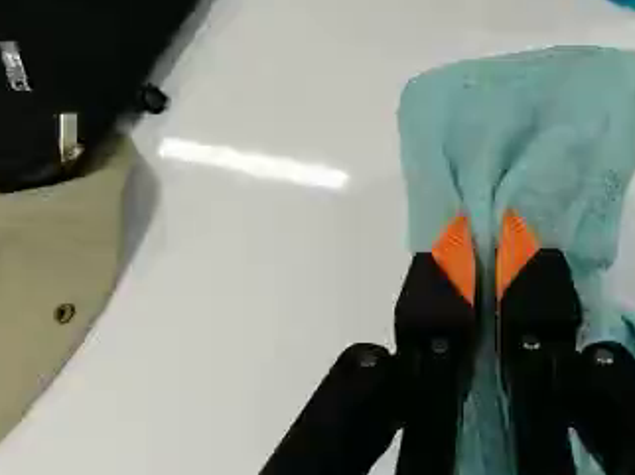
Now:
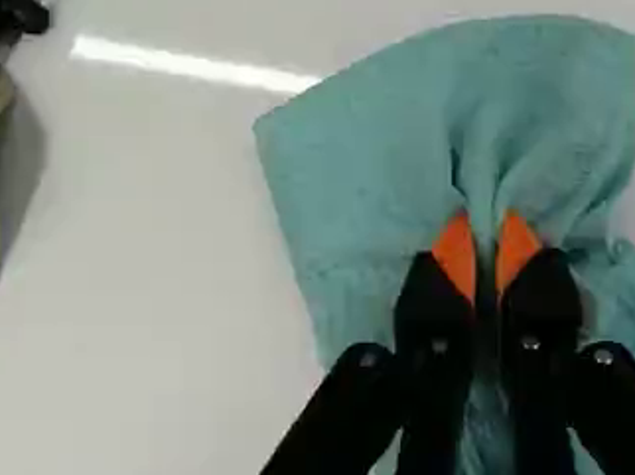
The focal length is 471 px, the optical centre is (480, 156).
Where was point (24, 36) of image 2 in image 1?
[145, 115]
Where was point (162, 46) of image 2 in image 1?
[251, 125]
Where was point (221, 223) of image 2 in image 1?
[292, 256]
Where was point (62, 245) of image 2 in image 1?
[166, 273]
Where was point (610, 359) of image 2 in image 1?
on the gripper
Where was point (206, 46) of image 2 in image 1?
[284, 126]
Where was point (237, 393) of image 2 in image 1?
[300, 387]
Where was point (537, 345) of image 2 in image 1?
on the gripper
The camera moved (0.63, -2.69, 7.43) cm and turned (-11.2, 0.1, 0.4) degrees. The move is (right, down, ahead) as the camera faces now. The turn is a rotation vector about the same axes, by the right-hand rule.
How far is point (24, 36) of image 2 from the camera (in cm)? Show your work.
Match in image 1: (145, 115)
Lens distortion: too large to triangulate
Estimated depth ~ 26.1 cm
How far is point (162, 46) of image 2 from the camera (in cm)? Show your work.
Match in image 1: (251, 125)
Lens distortion: small
Corrected for the turn = (251, 125) rotated by (11.2, -0.1, -0.4) degrees = (242, 32)
Shift in x = 242 - 162 = 80 px
Pixels from centre = 242 - 480 = -238 px
Depth = (focal length * move right - pixels from centre * move ahead) / shift = (471 * 0.63 - (-238) * 7.43) / 80 = (296.73 - (-1768.34)) / 80 = 2065.07 / 80 = 25.8 cm
